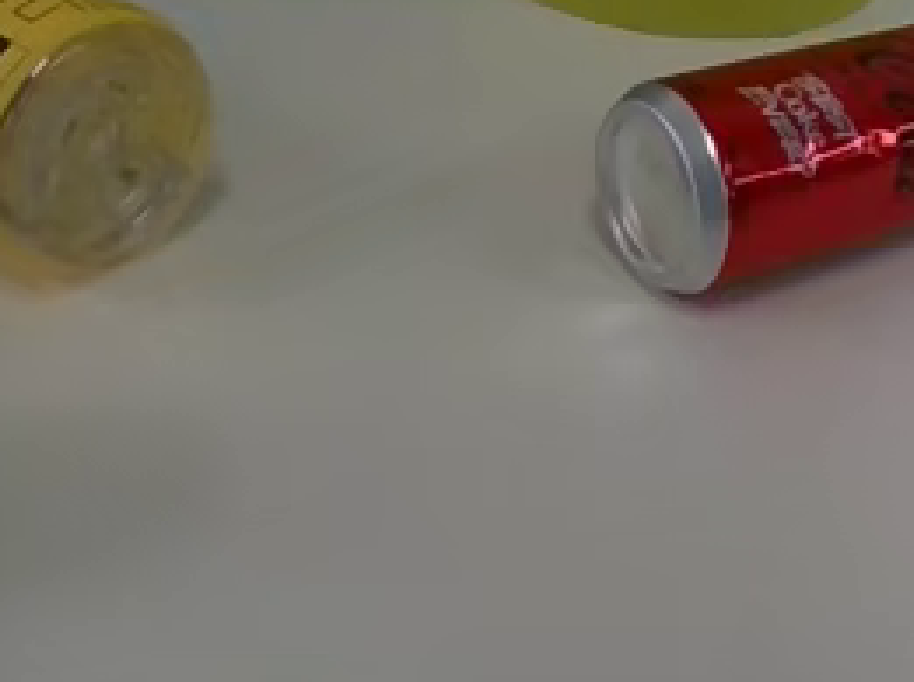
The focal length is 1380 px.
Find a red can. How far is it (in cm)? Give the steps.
Pixel: (688, 187)
Edge pixels: (788, 55), (836, 249)
Span in the image = √((836 - 788)² + (249 - 55)²) = 200 px
Physical span ≈ 4.9 cm
Depth = focal length × physical span / span in the image = 1380 × 4.9 / 200 = 33.8 cm
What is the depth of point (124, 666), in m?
0.243
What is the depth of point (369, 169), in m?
0.374
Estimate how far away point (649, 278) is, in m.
0.342
